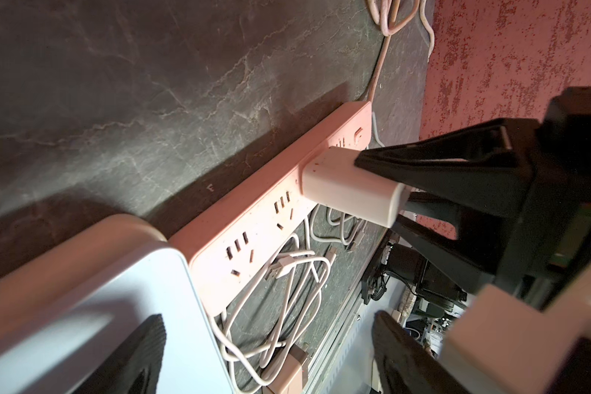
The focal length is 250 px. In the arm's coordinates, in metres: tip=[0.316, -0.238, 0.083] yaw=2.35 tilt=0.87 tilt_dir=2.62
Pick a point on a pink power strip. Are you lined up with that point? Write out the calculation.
Pink power strip: at (227, 243)
Spot straight below the gripper: (199, 275)
Gap right in the picture ≈ 0.018 m
Gap up in the picture ≈ 0.010 m
Picture right, in the arm's axes = (cos(yaw), sin(yaw)) = (cos(2.35), sin(2.35)) = (-0.703, 0.711)
Picture up, in the arm's axes = (-sin(yaw), cos(yaw)) = (-0.711, -0.703)
Move = gap right × picture right + gap up × picture up = 0.018 × (-0.703, 0.711) + 0.010 × (-0.711, -0.703) = (-0.020, 0.006) m
Target = tip + move = (0.316, -0.238) + (-0.020, 0.006) = (0.296, -0.232) m
Distance to move = √((-0.020)² + 0.006²) = 0.021 m
Lined up (within 0.02 m)? 0.021 ≥ 0.02, so no
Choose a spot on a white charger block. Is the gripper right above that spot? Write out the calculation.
White charger block: at (341, 186)
Spot straight below the gripper: (199, 275)
Gap right in the picture ≈ 0.083 m
Gap up in the picture ≈ 0.032 m
Picture right, in the arm's axes = (cos(yaw), sin(yaw)) = (cos(2.35), sin(2.35)) = (-0.703, 0.711)
Picture up, in the arm's axes = (-sin(yaw), cos(yaw)) = (-0.711, -0.703)
Move = gap right × picture right + gap up × picture up = 0.083 × (-0.703, 0.711) + 0.032 × (-0.711, -0.703) = (-0.081, 0.037) m
Target = tip + move = (0.316, -0.238) + (-0.081, 0.037) = (0.235, -0.201) m
Distance to move = √((-0.081)² + 0.037²) = 0.089 m
Lined up (within 0.02 m)? 0.089 ≥ 0.02, so no
